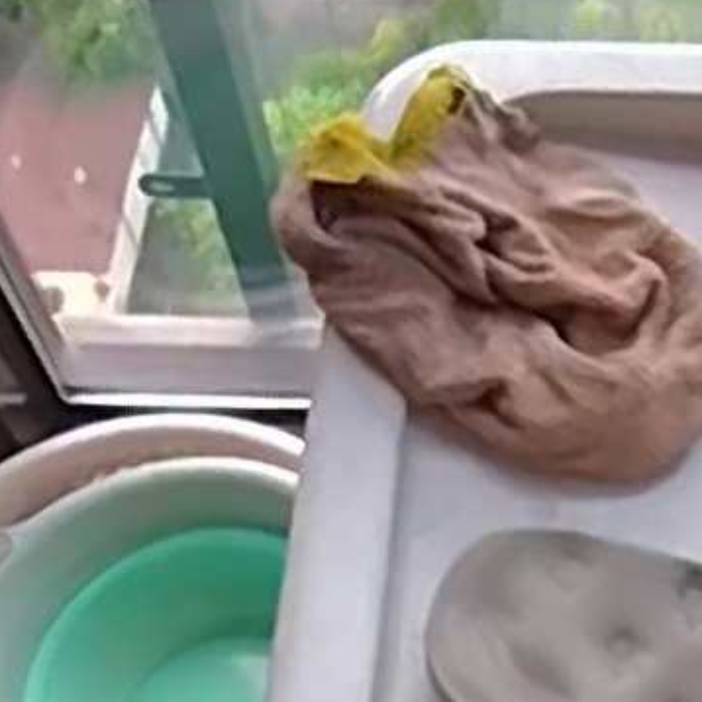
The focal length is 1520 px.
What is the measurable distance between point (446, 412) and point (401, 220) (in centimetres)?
8.4

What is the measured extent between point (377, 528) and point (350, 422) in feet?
0.150

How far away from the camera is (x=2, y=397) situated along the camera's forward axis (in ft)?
3.863

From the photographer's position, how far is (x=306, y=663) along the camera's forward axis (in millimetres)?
553

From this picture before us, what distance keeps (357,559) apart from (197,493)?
54.2 centimetres

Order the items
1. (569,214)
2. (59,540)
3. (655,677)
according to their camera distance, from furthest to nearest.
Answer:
(59,540), (569,214), (655,677)

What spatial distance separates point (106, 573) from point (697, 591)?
2.031ft

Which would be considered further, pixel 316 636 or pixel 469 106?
pixel 469 106

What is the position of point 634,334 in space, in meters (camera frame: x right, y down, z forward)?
(0.117, -0.007, 0.624)

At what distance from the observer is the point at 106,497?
1098 mm

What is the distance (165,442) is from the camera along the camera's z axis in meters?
1.114

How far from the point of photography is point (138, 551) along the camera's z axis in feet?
3.609

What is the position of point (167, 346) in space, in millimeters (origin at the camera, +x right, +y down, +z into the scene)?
(-141, -4, 1204)

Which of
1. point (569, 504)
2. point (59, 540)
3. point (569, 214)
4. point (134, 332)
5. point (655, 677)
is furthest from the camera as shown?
point (134, 332)

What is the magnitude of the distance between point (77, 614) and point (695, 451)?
589mm

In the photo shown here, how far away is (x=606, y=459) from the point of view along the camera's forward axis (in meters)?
0.588

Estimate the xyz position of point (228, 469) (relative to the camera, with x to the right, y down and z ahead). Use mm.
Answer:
(-87, 84, 1108)

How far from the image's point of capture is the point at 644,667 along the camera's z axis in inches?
21.25

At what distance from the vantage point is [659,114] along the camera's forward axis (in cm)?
68.8

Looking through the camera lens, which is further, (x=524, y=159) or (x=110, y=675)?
(x=110, y=675)

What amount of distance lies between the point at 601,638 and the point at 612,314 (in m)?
0.145

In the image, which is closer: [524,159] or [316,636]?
[316,636]

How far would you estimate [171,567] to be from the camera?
1.105 m
